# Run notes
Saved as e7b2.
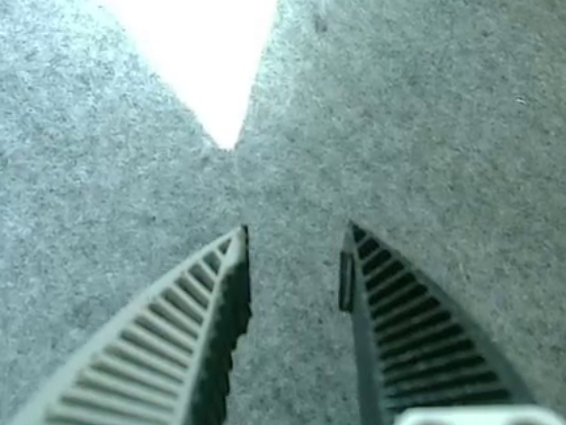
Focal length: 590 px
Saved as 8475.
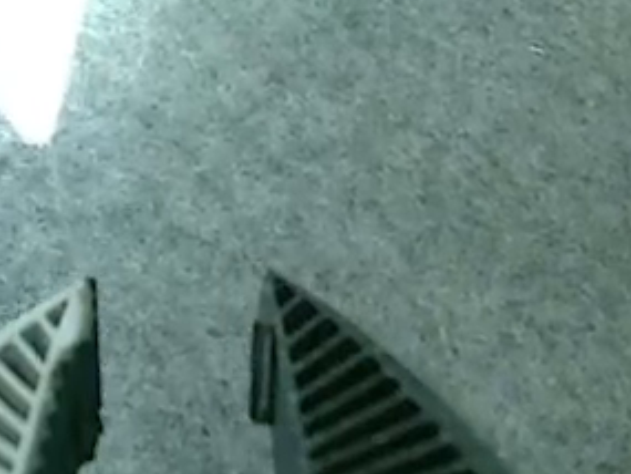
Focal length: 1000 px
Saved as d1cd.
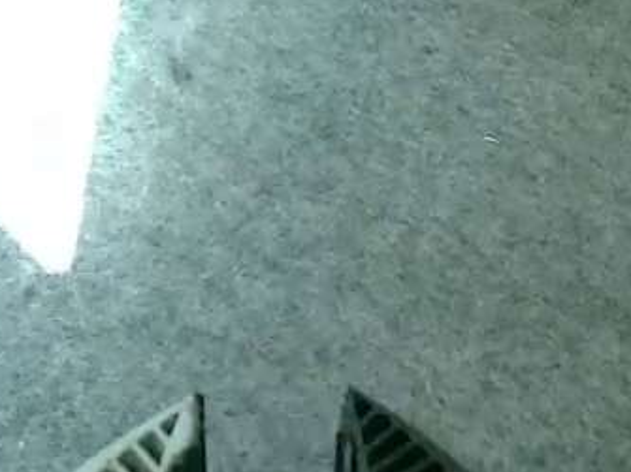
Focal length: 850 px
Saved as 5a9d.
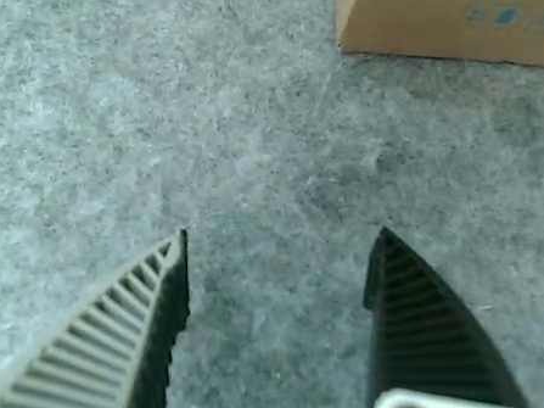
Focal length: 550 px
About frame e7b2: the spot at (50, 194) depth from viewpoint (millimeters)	248
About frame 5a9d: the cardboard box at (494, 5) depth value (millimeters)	180
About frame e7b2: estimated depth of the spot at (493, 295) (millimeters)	281
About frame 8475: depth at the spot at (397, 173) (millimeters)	301
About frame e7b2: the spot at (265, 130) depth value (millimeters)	276
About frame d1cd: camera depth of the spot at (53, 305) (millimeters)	283
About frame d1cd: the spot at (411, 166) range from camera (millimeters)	349
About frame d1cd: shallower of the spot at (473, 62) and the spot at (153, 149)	spot at (153, 149)
